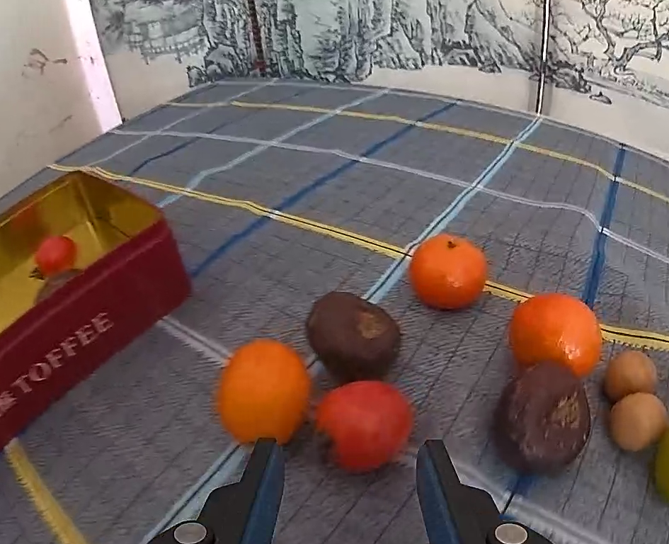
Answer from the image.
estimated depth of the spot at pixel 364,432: 5.4 inches
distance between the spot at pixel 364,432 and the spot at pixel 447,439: 1.5 inches
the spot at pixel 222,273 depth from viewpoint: 10.0 inches
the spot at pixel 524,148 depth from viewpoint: 14.9 inches
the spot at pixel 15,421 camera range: 6.6 inches
